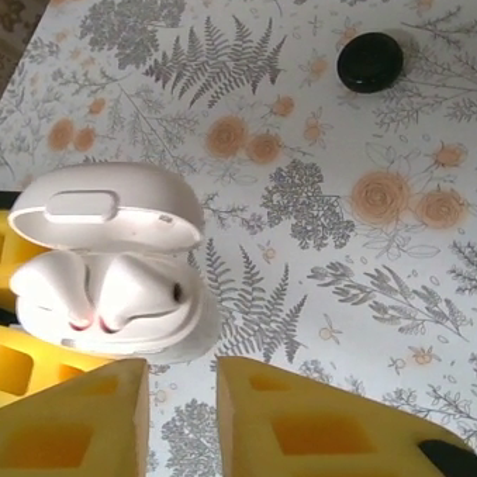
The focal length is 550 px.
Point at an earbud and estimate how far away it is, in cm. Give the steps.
Pixel: (51, 282)
Edge pixels: (19, 267), (87, 295)
Size in pixels = √((87 − 19)² + (295 − 267)²) = 74 px
True size ≈ 1.6 cm
Depth = focal length × true size / size in pixels = 550 × 1.6 / 74 = 11.9 cm
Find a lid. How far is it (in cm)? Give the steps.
Pixel: (89, 207)
Edge pixels: (14, 205), (202, 209)
Size in pixels = √((202 − 14)² + (209 − 205)²) = 188 px
True size ≈ 4.1 cm
Depth = focal length × true size / size in pixels = 550 × 4.1 / 188 = 12.0 cm
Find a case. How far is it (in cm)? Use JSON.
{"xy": [117, 291], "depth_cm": 11.2}
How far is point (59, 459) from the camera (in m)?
0.072
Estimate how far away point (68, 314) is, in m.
0.116
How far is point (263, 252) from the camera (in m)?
0.432
